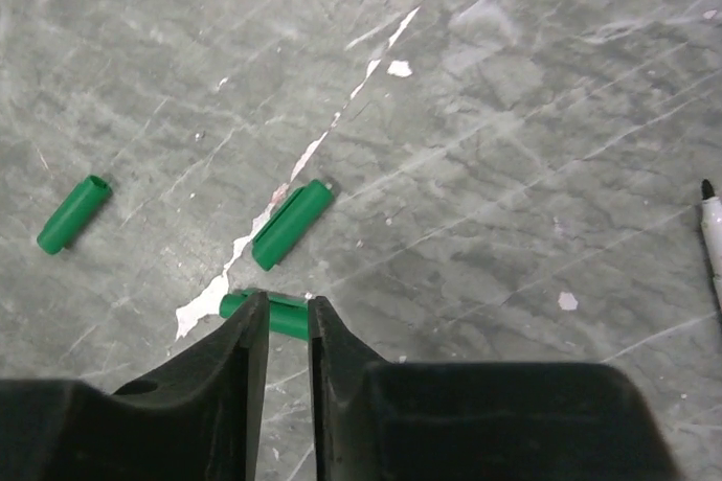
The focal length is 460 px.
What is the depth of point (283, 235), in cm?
18.7
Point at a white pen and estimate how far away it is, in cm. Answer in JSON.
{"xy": [718, 230], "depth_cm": 15.6}
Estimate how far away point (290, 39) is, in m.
0.185
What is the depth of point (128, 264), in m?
0.213
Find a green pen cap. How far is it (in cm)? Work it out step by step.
Position in the image: (68, 220)
Opposite edges: (44, 250), (102, 179)
Size in pixels = √((102 - 44)² + (250 - 179)²) = 92 px
Real size ≈ 4.3 cm
Distance from the camera = focal length · real size / size in pixels = 460 · 4.3 / 92 = 21.5 cm
